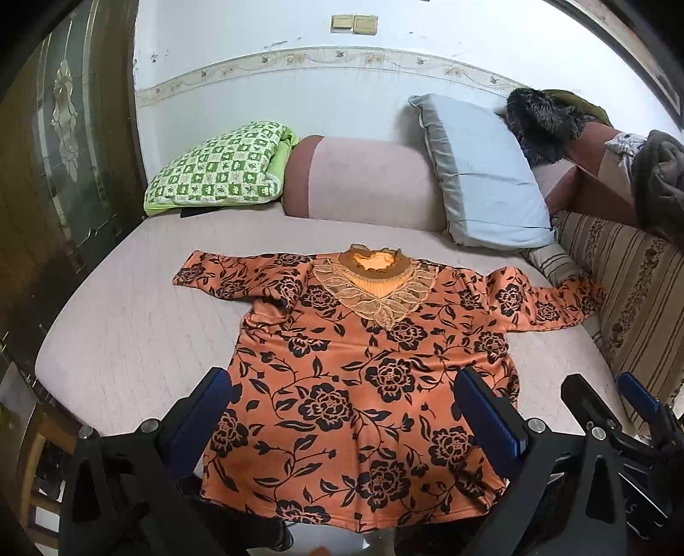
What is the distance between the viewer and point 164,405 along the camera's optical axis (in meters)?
0.296

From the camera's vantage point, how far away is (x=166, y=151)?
88.5 centimetres

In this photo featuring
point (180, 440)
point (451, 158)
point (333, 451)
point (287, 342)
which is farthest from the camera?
point (451, 158)

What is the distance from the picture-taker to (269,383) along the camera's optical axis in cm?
34.7

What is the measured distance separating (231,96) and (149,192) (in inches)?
19.09

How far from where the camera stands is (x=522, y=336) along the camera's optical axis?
0.430 m

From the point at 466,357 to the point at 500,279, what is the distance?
0.234 meters

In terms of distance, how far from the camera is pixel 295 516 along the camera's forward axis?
22.3 cm

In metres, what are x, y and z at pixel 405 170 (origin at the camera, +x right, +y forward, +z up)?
(0.184, 0.692, 0.355)

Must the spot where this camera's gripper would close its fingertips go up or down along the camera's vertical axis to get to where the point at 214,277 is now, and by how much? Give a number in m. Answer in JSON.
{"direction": "up", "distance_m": 0.066}

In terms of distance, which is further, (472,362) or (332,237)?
(332,237)

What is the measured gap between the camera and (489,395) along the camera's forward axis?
0.085 m

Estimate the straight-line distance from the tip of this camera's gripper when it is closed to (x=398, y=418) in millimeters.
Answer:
235

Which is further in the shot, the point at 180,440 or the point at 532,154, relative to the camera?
the point at 532,154

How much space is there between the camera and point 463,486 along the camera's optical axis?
0.234 meters

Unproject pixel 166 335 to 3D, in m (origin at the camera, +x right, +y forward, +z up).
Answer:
(-0.316, 0.391, -0.077)

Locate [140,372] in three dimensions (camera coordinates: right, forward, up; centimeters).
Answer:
(-33.4, 32.7, -13.2)

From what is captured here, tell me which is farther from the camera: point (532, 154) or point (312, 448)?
point (532, 154)

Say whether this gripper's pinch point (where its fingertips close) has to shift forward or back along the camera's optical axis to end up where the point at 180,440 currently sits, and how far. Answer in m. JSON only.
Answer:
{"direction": "back", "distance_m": 0.069}

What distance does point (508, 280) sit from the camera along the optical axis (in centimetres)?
49.3

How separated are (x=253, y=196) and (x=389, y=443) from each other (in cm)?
70.6

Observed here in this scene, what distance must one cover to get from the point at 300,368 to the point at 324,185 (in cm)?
54.6

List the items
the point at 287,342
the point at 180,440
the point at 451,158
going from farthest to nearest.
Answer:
the point at 451,158, the point at 287,342, the point at 180,440

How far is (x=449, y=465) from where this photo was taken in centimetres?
25.9

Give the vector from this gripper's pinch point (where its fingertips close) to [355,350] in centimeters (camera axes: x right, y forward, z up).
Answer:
(2.1, 26.2, -5.3)

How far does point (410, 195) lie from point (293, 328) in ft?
1.697

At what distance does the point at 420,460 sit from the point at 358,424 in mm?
95
